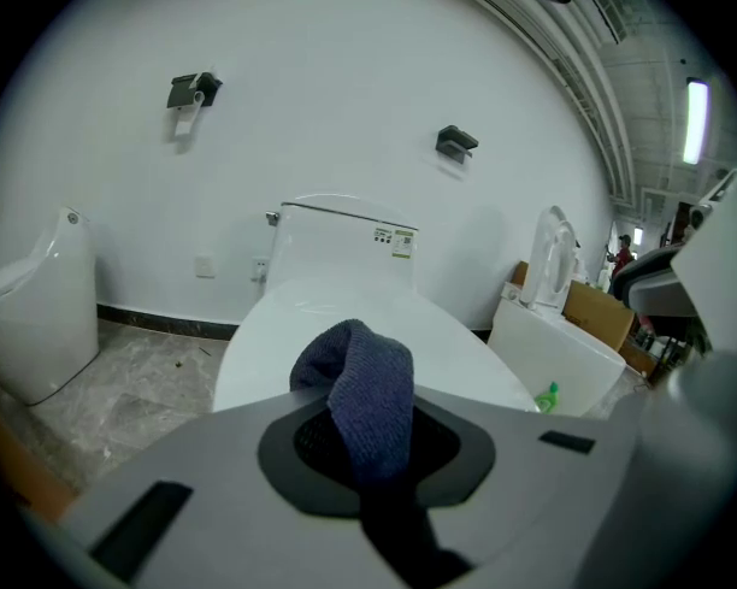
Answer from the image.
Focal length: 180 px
**Report the depth value at point (437,176). Tell me briefly.**
About 721 mm from the camera.

**How far is the cloth at pixel (370,394) from me, looking through this camera? Tell me briefly.**
Approximately 64 mm.

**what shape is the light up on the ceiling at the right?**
a long straight bar

**What's the length of the vector from the cloth at pixel (370,394) to point (231,333)? Tell me briefly.**
Looks like 932 mm.

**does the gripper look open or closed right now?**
closed, holding something

**Of the two, point (275,219) and point (231,333), which is closest to the camera? Tell me briefly.**
I'd say point (275,219).

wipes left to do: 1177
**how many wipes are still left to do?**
1177 wipes

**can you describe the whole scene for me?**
it's a room with several white toilets set along a white wall, with paper holders mounted above them and a grey marbled floor. a gripper in the foreground is holding a dark bluish cloth in front of the middle toilet. off to the right there are cardboard boxes, a green bottle and a person in the background.

